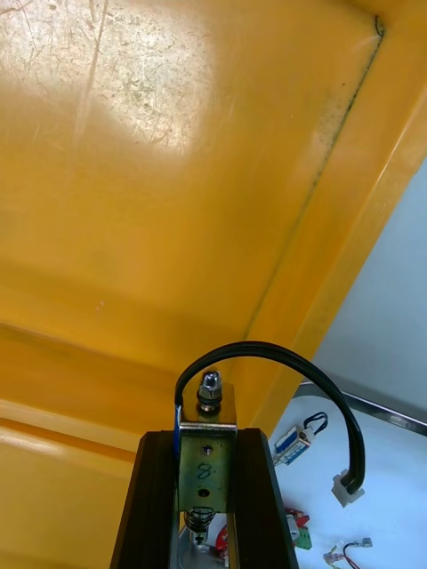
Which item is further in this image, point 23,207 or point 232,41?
point 23,207

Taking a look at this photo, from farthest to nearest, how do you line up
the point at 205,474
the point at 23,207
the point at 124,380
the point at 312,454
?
the point at 312,454 > the point at 124,380 > the point at 23,207 > the point at 205,474

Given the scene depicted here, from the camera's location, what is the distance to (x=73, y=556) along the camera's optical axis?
0.362 metres

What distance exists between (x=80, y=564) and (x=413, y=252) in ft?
1.456

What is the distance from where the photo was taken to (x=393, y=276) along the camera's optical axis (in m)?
0.256

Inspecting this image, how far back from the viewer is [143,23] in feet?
0.642

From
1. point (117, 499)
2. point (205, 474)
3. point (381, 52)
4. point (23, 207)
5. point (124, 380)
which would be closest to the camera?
point (205, 474)

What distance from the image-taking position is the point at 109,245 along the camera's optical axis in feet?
0.793

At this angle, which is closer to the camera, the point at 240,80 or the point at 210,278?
the point at 240,80

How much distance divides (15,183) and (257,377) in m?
0.202

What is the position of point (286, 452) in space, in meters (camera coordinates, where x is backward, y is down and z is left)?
(-0.290, 0.148, -0.068)

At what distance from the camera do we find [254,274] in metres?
0.250

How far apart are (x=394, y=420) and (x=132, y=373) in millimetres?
205

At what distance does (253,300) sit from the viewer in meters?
0.257

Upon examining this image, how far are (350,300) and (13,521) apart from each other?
0.382 metres

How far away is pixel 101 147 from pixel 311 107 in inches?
5.20

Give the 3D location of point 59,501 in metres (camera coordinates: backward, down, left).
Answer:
(-0.333, 0.218, 0.141)

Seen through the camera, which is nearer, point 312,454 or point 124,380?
point 124,380

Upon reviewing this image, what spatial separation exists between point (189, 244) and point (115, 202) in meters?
0.057

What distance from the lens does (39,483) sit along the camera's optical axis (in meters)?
0.324

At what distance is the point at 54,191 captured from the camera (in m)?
0.228

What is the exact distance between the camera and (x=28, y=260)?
9.64 inches

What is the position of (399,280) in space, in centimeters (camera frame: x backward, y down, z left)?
(-25.7, 0.3, -14.4)
